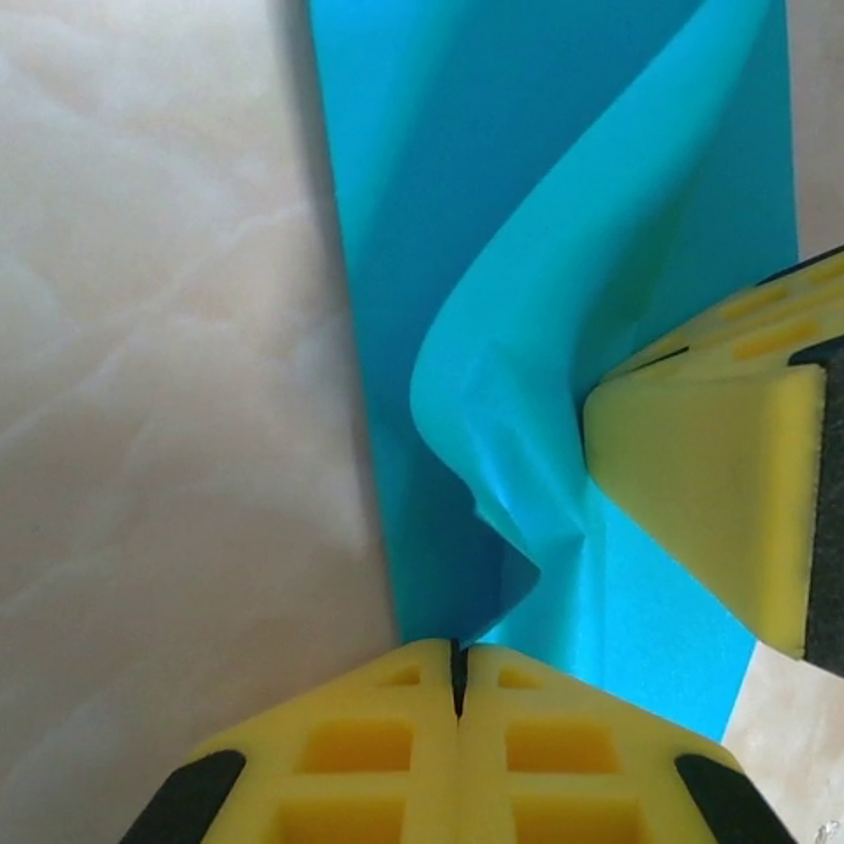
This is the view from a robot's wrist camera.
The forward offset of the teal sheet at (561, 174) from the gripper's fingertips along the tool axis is 3.6 centimetres.
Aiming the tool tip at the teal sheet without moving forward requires 1.4 centimetres to the right and 6.1 centimetres up.
